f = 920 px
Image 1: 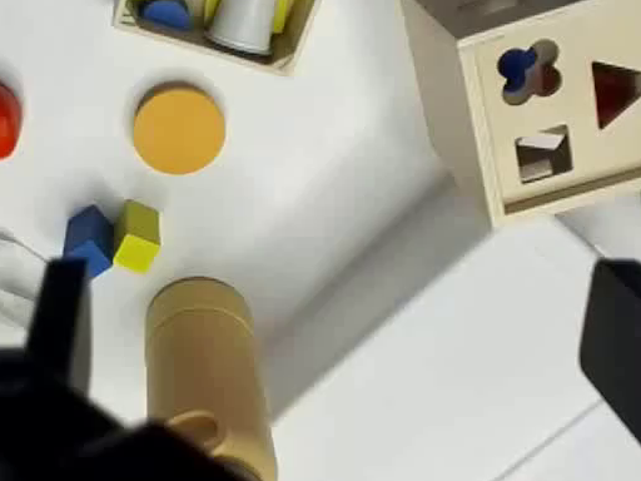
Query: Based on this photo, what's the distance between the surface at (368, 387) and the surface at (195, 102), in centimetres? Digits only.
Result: 27.9
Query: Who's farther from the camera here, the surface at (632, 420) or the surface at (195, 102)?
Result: surface at (195, 102)
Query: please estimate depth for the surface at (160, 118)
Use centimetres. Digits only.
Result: 69.0
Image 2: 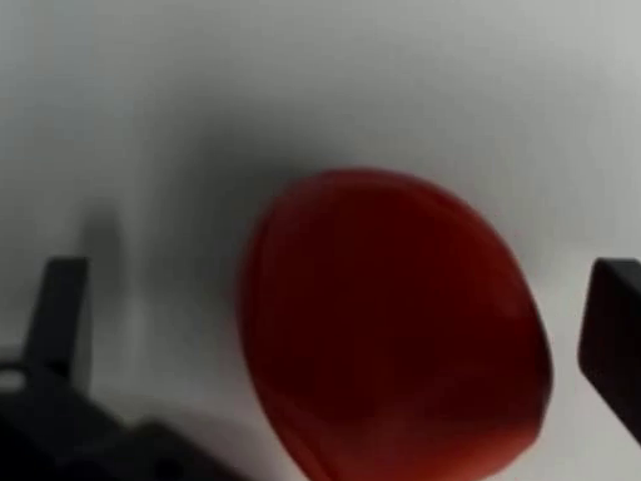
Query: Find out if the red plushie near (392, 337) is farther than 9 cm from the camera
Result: Yes
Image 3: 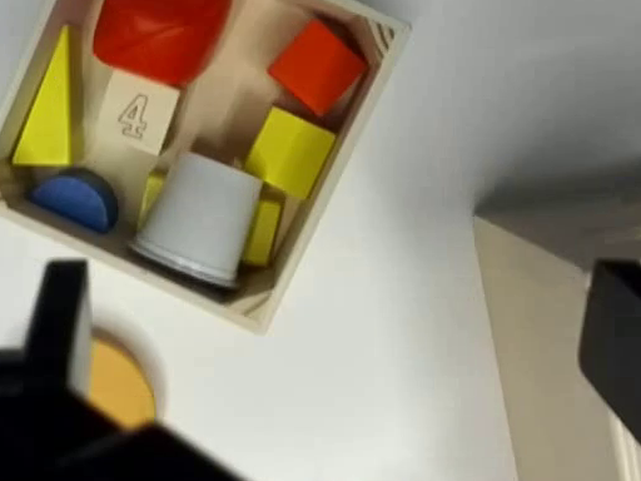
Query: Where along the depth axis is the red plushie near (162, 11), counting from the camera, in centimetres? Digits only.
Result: 35.6
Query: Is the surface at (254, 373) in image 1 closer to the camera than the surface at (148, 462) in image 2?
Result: No
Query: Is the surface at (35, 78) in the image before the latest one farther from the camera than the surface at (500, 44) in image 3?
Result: No
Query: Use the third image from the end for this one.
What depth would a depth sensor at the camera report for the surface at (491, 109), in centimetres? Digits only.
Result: 61.5
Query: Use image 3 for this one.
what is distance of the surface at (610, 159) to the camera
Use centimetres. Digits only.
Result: 42.4
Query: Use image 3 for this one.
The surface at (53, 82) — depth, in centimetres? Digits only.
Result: 37.0
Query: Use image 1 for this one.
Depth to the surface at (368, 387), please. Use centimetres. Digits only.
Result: 78.6
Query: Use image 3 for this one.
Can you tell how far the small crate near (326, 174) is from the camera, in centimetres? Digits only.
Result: 36.3
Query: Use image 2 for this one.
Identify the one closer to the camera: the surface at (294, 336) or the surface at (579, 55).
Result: surface at (294, 336)
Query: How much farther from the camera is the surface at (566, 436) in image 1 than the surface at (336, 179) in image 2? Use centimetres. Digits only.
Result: 70.2
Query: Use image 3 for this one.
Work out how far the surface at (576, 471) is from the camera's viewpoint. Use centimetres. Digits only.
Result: 35.4
